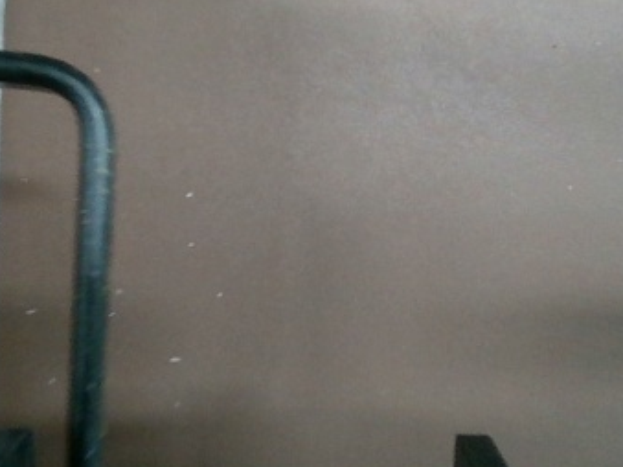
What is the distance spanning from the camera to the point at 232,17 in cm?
30.5

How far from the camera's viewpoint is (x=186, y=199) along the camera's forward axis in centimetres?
30.7

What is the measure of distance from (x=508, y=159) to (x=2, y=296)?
0.755 ft

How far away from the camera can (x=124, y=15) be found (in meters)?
0.30

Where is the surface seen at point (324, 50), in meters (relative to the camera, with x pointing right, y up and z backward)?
(0.006, 0.081, -0.311)

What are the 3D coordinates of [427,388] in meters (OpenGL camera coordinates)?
(0.052, -0.070, -0.325)

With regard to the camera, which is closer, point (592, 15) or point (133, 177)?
point (133, 177)

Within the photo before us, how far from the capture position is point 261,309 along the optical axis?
31.3 cm

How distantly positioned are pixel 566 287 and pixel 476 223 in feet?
0.17

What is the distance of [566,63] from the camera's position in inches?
12.86

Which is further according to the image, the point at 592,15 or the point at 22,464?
the point at 592,15

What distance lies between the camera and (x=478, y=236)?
32.5 cm

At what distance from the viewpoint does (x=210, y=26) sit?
11.97 inches

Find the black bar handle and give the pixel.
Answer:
(87, 364)

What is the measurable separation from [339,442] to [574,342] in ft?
0.39

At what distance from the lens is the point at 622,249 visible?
335mm

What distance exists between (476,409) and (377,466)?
5.2 cm
